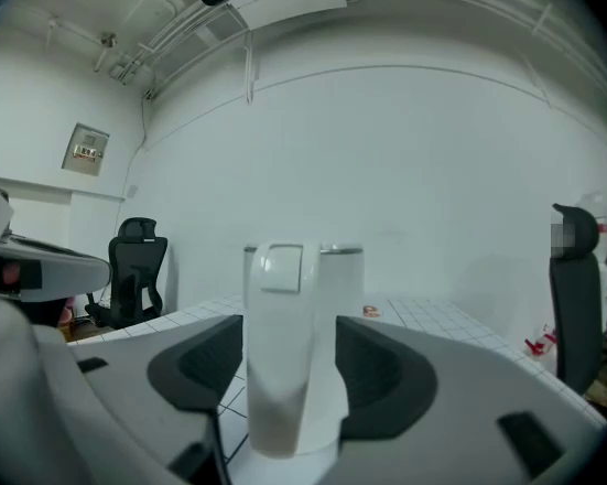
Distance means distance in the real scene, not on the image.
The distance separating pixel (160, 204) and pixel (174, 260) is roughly 52.3cm.
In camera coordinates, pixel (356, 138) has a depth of 72.2cm.
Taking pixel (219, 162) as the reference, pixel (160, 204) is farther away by 15.1cm.
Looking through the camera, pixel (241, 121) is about 90.3cm away.
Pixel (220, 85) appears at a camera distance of 96.7cm.
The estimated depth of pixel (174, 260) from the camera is 104.0cm.
